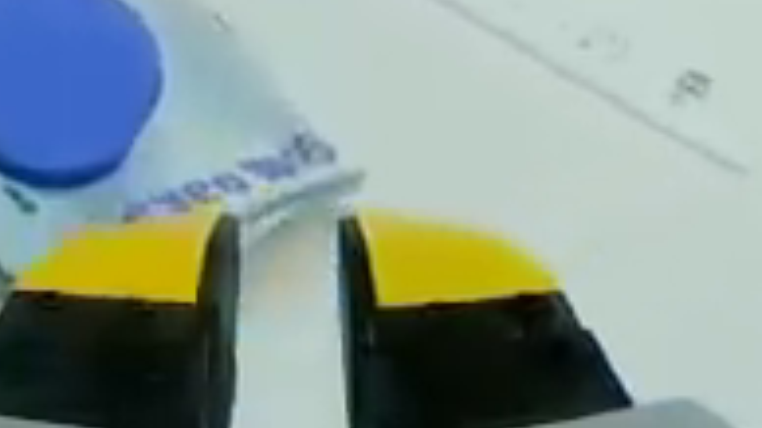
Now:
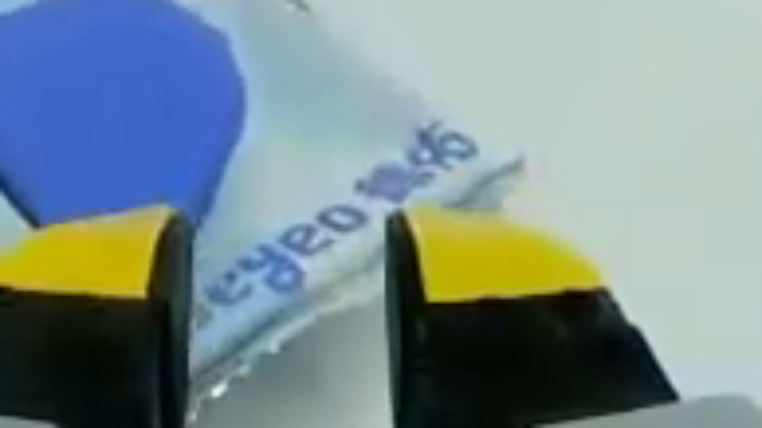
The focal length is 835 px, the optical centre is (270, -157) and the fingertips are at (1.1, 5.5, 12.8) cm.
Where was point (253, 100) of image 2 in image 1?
[168, 87]
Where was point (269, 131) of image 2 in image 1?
[177, 114]
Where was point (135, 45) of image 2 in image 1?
[77, 23]
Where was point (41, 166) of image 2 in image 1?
out of view
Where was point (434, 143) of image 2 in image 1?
[304, 146]
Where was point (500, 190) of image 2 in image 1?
[348, 191]
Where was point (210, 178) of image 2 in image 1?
[126, 141]
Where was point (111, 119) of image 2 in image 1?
[52, 80]
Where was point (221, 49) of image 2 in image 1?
[149, 43]
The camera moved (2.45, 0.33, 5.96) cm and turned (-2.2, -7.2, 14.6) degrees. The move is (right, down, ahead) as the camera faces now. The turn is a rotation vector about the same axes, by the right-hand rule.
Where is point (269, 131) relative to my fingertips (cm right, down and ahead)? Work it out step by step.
In image 1: (177, 114)
Lens distortion: small
Corrected for the turn = (177, 114) rotated by (2.2, 7.2, -14.6) degrees = (348, 80)
Shift in x = 348 - 269 = 79 px
Pixels from centre = 348 - 270 = 78 px
Depth = (focal length · move right - pixels from centre · move ahead) / shift = (835 · 2.45 - 78 · 5.96) / 79 = (2045.75 - 464.88) / 79 = 1580.87 / 79 = 20.0 cm
Right of the camera ≈ 0.0 cm
Down from the camera ≈ 7.2 cm
From the fingertips = (right, down, depth) - fingertips = (0.0, 7.2, 20.0) - (1.1, 5.5, 12.8) = (-1.1, 1.7, 7.2) cm
If I closed now, would that point be between the fingertips? no
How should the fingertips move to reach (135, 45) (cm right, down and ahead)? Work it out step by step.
In image 1: (77, 23)
Lens distortion: small
Corrected for the turn = (77, 23) rotated by (2.2, 7.2, -14.6) degrees = (231, 16)
Shift in x = 231 - 135 = 96 px
Pixels from centre = 231 - 270 = -39 px
Depth = (focal length · move right - pixels from centre · move ahead) / shift = (835 · 2.45 - (-39) · 5.96) / 96 = (2045.75 - (-232.44)) / 96 = 2278.19 / 96 = 23.7 cm
Right of the camera ≈ -4.0 cm
Down from the camera ≈ 5.9 cm
From the fingertips = (right, down, depth) - fingertips = (-4.0, 5.9, 23.7) - (1.1, 5.5, 12.8) = (-5.1, 0.4, 10.9) cm
If I closed now, would that point be between the fingertips? no
